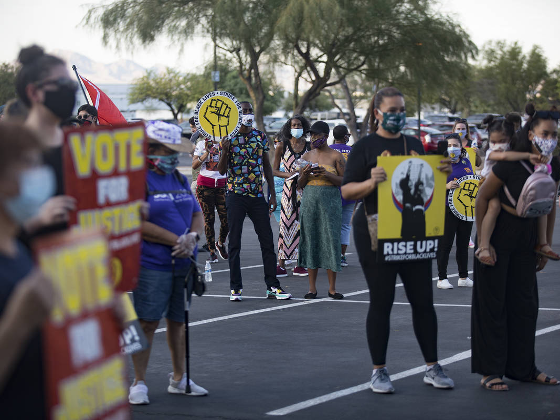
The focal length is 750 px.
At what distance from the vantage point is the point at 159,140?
525 cm

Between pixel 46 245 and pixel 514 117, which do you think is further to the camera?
pixel 514 117

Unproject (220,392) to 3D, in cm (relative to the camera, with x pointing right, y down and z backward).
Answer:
(-45, 137, -562)

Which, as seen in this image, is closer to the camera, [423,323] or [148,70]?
[423,323]

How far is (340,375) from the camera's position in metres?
5.98

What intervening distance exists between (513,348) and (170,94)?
66.3 m

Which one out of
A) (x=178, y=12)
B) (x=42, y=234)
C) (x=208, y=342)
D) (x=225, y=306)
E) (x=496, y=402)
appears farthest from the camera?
(x=178, y=12)

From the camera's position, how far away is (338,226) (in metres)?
9.50

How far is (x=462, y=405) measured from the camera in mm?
5227

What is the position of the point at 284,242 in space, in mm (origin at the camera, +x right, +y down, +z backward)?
(68, 469, -10877)

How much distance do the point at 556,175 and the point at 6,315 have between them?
15.5ft

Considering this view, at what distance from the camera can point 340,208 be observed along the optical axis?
9.54m

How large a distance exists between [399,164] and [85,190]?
8.55ft

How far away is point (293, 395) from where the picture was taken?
5506 millimetres

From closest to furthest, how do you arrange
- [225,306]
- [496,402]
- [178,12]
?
[496,402] → [225,306] → [178,12]

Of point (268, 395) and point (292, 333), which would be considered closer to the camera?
point (268, 395)

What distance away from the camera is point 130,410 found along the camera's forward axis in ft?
17.1

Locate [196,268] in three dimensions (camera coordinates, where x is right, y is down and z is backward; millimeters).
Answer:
(-617, 428, -5526)

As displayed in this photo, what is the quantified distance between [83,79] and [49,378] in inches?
322

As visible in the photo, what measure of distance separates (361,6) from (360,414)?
29.2 metres

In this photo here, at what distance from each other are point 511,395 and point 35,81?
3924 millimetres

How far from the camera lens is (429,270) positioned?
18.2ft

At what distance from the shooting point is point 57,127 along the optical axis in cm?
377
